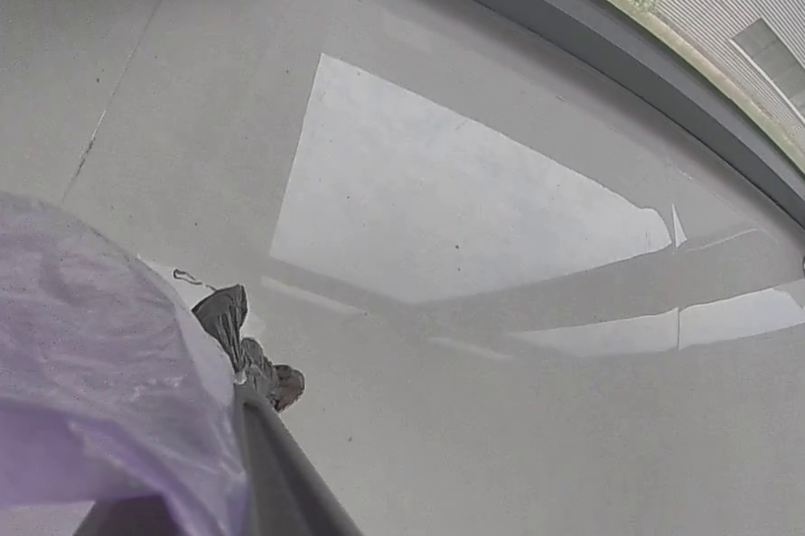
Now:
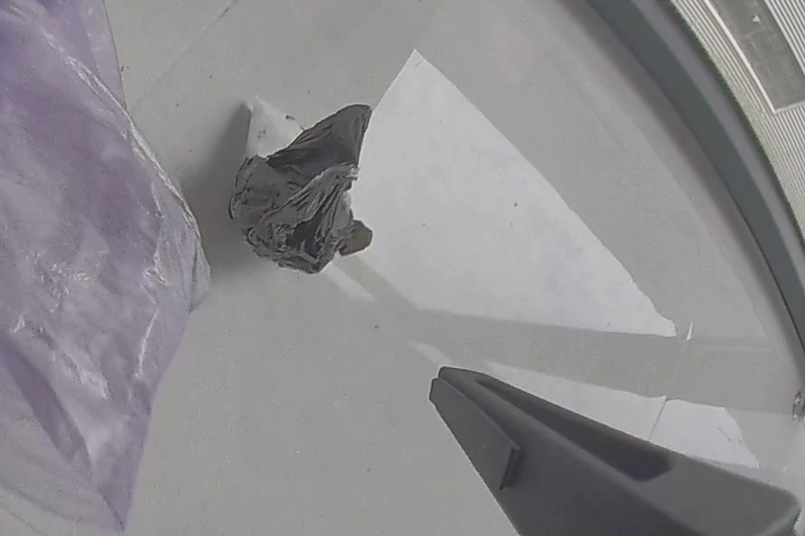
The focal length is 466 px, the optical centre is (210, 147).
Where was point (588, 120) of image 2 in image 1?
[507, 121]
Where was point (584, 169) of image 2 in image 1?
[519, 175]
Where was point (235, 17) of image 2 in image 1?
[94, 168]
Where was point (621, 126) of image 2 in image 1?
[543, 111]
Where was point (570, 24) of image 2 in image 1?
[456, 28]
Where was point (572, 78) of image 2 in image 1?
[476, 85]
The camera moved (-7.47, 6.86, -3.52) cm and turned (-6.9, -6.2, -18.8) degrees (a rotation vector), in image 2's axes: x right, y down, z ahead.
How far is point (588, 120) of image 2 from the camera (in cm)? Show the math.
Match in image 1: (507, 121)
Lens distortion: too large to triangulate
Depth ≈ 48.1 cm
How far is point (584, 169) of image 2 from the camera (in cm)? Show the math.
Match in image 1: (519, 175)
Lens distortion: too large to triangulate
Depth ≈ 46.5 cm
